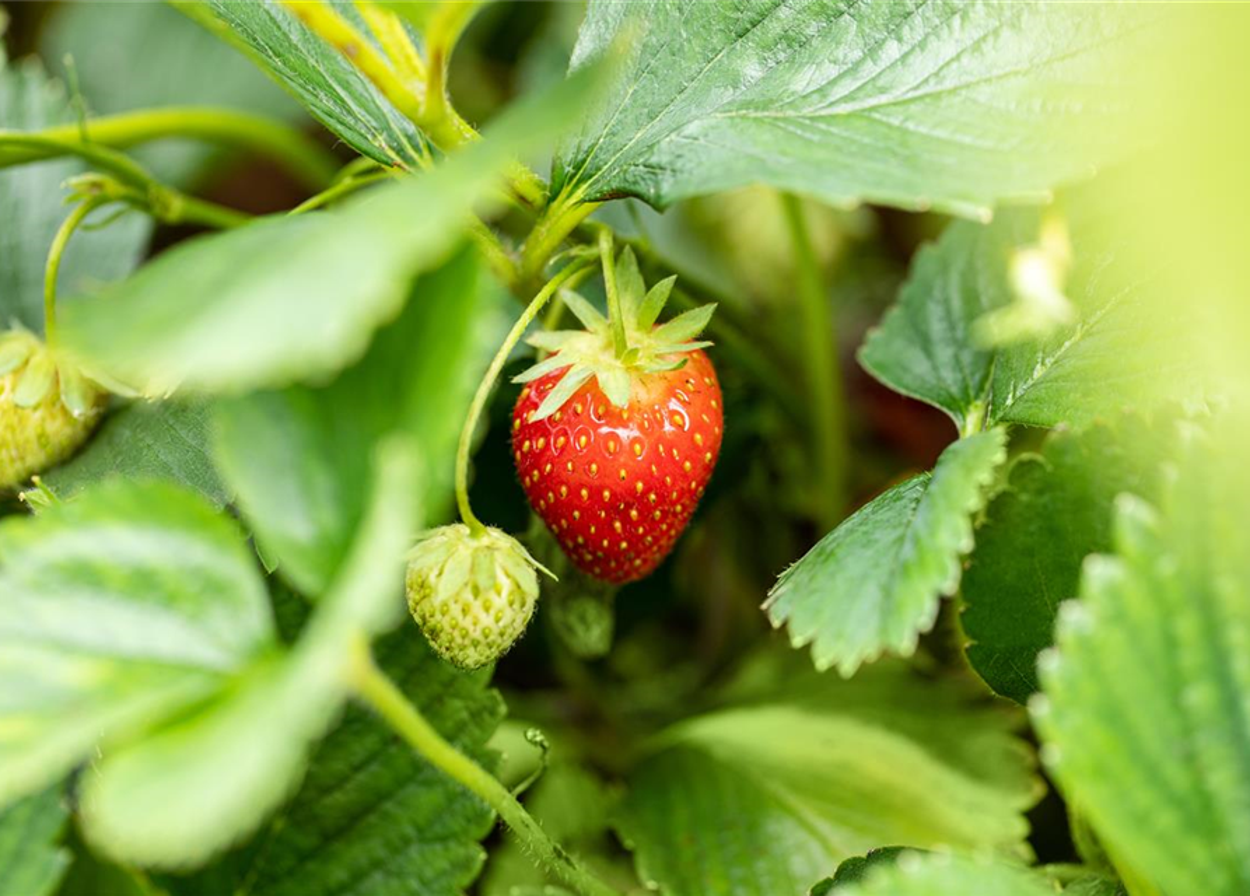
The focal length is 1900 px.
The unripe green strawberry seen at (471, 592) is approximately 0.7 in in width.
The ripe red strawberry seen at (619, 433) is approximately 1.1 in in width.
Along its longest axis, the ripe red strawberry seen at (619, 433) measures 1.7 in.
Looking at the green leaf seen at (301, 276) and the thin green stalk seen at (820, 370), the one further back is the thin green stalk.
